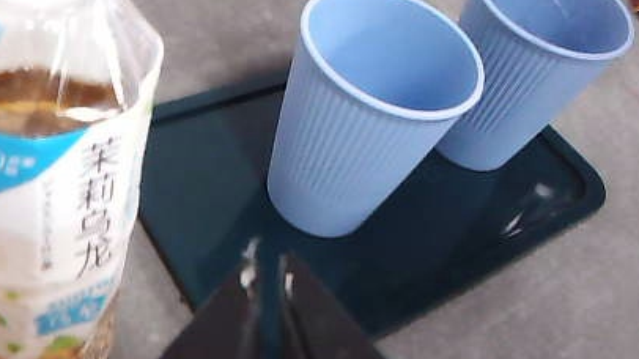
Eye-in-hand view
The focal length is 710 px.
Prompt: How much should the hand move in the plane perpendicular to the gripper's axis to point right at the tea bottle @ x=29, y=139? Measure in cm. Roughly is fine.
Response: 5 centimeters to the left, then 1 centimeter up

Prompt: The tray @ x=496, y=229 sits on which side of the fingers, left or right?
Response: right

Prompt: how far in front of the tool tip is the tea bottle @ x=29, y=139, along the approach
Measure in cm. Roughly is fine.
Response: about 4 centimeters

